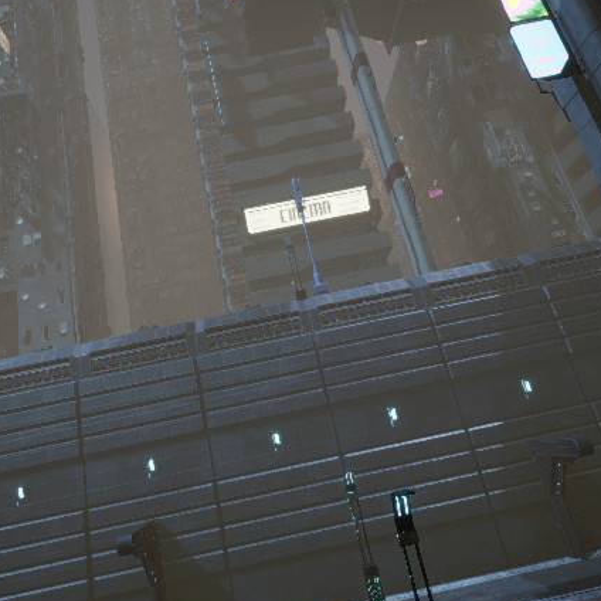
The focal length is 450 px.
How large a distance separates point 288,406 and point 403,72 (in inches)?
1866

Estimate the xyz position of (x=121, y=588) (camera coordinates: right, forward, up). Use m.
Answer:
(-7.84, 19.12, -12.55)

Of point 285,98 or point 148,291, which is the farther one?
point 148,291

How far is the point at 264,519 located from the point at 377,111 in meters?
25.4

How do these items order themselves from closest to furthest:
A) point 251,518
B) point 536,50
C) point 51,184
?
point 536,50 < point 251,518 < point 51,184

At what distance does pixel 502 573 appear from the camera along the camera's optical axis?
19918mm

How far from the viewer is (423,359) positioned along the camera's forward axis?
74.6ft

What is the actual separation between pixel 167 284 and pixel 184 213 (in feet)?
37.9

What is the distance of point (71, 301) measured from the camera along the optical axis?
124 ft

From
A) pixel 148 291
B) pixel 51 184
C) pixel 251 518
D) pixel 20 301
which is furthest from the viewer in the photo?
pixel 148 291

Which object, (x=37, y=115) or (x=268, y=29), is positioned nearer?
(x=268, y=29)

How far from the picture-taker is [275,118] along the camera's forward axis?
41669 mm

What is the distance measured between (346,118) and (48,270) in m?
29.6

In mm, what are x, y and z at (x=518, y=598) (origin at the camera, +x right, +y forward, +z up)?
(7869, 17132, -10899)

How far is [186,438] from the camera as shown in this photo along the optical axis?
70.0 ft

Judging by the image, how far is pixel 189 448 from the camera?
21.2 metres

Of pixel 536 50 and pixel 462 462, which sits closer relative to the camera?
pixel 536 50

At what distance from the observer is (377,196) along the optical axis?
73.0m

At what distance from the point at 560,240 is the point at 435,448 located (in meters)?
24.3

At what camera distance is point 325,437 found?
21634mm

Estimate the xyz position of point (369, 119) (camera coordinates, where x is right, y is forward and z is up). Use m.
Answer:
(4.62, 31.83, 12.47)

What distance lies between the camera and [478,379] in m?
22.8

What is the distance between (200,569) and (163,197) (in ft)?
193
